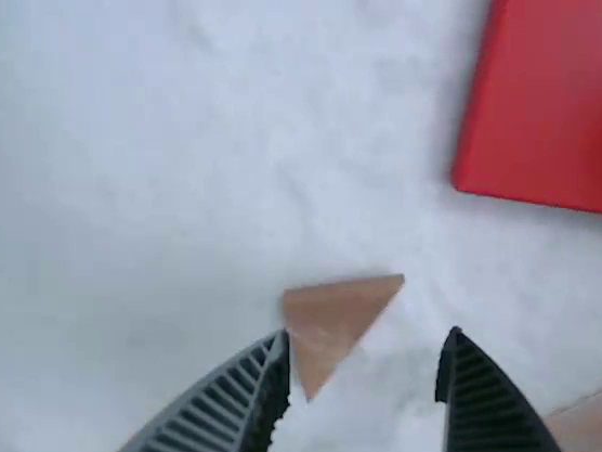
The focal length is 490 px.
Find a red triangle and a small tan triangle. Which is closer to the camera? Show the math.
Red triangle: pixel (562, 108), depth ≈ 11.8 cm
Small tan triangle: pixel (335, 319), depth ≈ 14.5 cm
Compare the depths: 11.8 < 14.5
Closer: red triangle
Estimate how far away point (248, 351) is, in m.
0.114
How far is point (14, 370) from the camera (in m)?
0.155
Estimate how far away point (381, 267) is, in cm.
14.1
